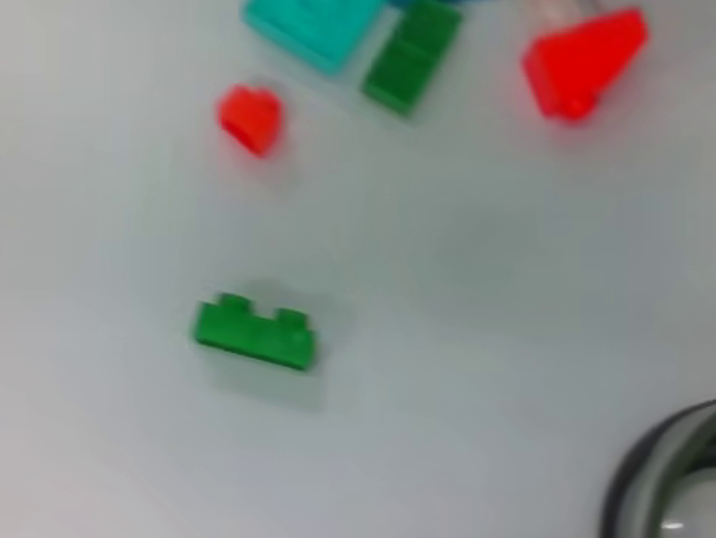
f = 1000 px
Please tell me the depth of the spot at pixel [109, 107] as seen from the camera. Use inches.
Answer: approx. 11.3 in
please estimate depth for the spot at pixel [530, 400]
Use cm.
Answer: approx. 27.4 cm
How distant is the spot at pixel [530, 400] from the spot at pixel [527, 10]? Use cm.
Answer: approx. 11.3 cm
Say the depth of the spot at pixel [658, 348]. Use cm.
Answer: approx. 28.0 cm
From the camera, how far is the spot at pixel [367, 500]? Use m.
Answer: approx. 0.267 m
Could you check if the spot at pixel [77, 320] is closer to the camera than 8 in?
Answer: no
